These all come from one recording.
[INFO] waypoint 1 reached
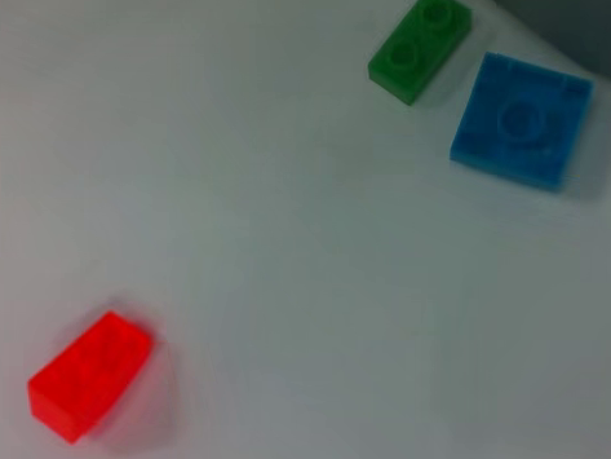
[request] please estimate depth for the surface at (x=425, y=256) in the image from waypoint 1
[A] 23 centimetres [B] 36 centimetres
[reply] [A] 23 centimetres
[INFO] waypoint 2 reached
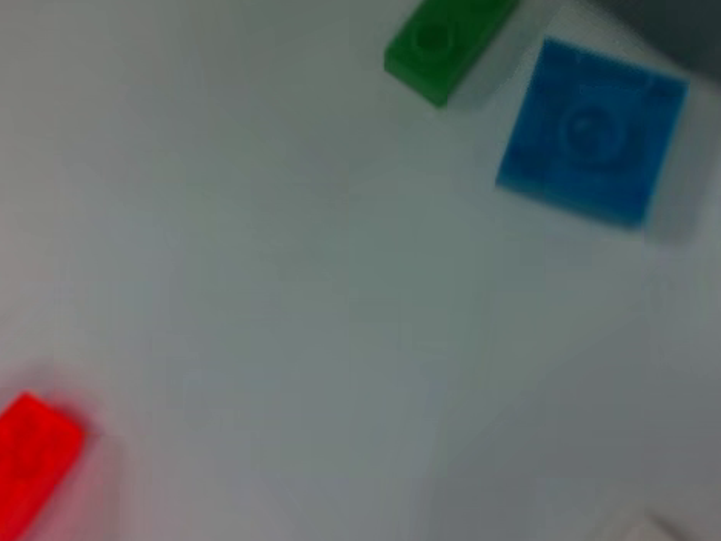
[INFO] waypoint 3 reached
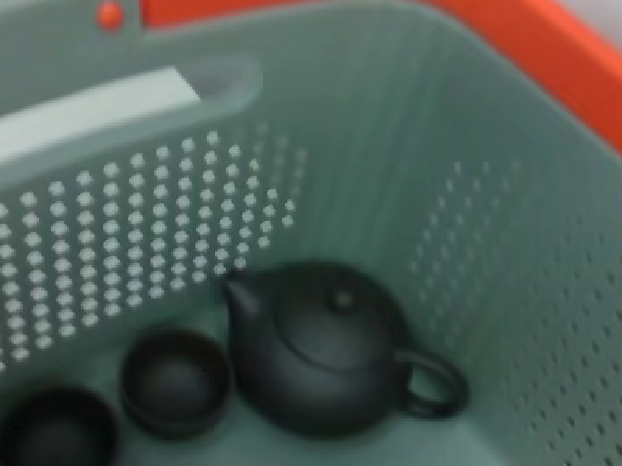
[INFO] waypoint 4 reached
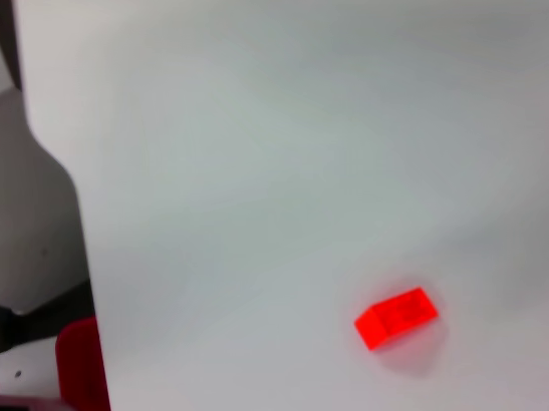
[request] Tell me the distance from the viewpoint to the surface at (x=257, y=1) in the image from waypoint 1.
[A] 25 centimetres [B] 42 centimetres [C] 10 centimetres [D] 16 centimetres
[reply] [A] 25 centimetres
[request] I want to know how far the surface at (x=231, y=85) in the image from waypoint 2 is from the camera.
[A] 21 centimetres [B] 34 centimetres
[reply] [A] 21 centimetres
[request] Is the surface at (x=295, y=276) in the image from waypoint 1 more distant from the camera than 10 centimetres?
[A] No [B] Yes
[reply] [B] Yes
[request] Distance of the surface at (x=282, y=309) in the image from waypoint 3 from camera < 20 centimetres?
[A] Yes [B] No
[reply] [B] No
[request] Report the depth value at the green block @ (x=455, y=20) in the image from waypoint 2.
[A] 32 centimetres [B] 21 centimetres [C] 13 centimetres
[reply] [B] 21 centimetres
